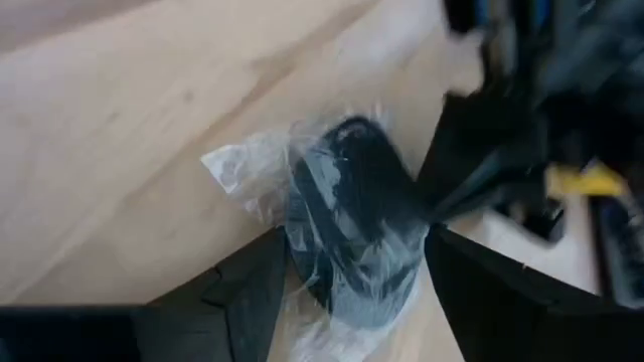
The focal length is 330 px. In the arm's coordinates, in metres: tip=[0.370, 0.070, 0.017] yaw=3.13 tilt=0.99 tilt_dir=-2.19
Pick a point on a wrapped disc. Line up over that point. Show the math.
Wrapped disc: pixel (351, 211)
Spot straight below the gripper: (329, 245)
Gap right in the image ≈ 0.011 m
Gap up in the image ≈ 0.015 m
Image right, in the arm's axes = (cos(yaw), sin(yaw)) = (cos(3.13), sin(3.13)) = (-1.000, 0.012)
Image up, in the arm's axes = (-sin(yaw), cos(yaw)) = (-0.012, -1.000)
Move = gap right × image right + gap up × image up = 0.011 × (-1.000, 0.012) + 0.015 × (-0.012, -1.000) = (-0.011, -0.015) m
Target = tip + move = (0.370, 0.070) + (-0.011, -0.015) = (0.359, 0.055) m
Distance to move = √((-0.011)² + (-0.015)²) = 0.019 m
Already lined up (within 0.02 m)? 0.019 < 0.02, so yes
